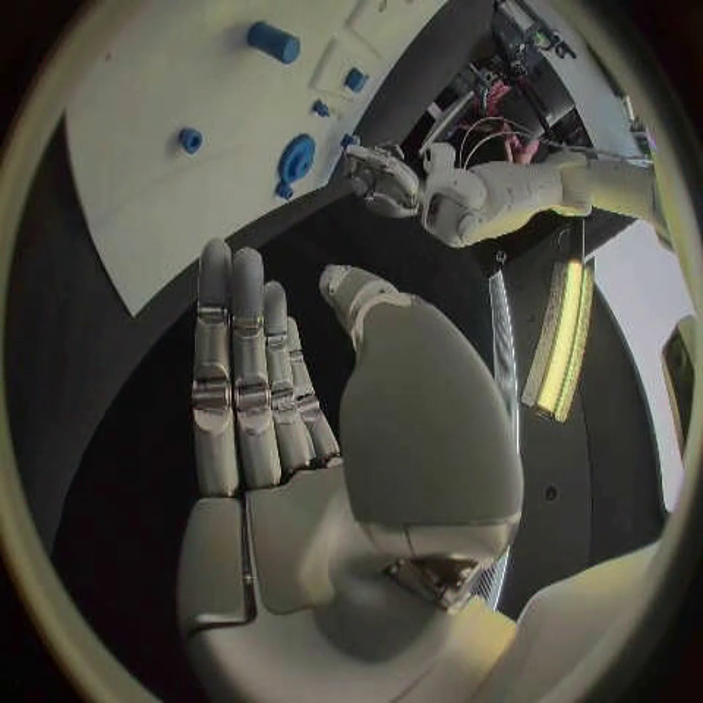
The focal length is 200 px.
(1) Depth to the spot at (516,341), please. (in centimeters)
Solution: Somewhere near 141.6 centimeters.
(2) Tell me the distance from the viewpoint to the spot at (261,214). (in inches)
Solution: 10.1 inches from the camera.
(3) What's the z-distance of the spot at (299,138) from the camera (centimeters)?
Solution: It's roughly 18.9 centimeters from the lens.
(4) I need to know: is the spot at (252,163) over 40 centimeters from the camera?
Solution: Nope
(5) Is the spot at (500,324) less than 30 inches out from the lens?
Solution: Nope
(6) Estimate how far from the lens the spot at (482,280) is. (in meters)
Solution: That's 1.923 meters.
